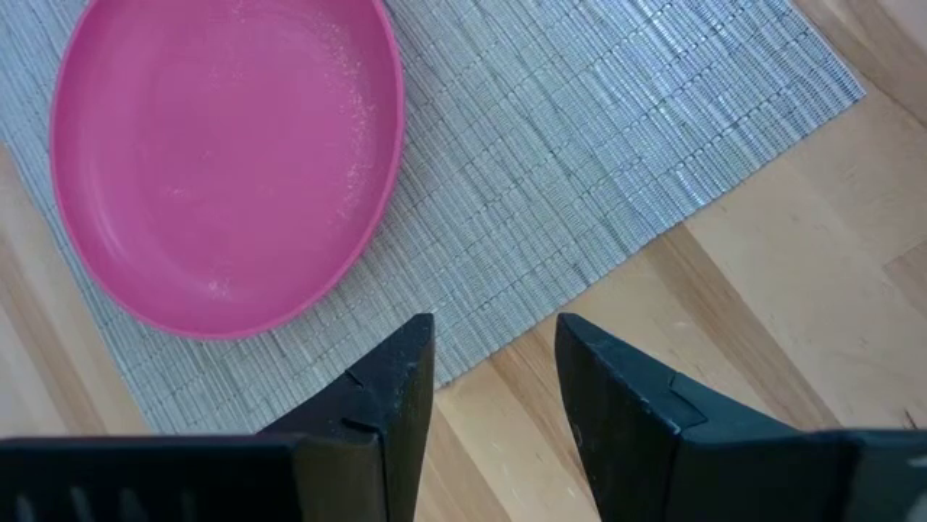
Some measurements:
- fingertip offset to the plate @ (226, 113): 0.129 m left / 0.041 m up / 0.151 m forward
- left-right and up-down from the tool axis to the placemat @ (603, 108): 0.047 m right / 0.046 m up
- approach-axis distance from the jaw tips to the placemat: 0.106 m
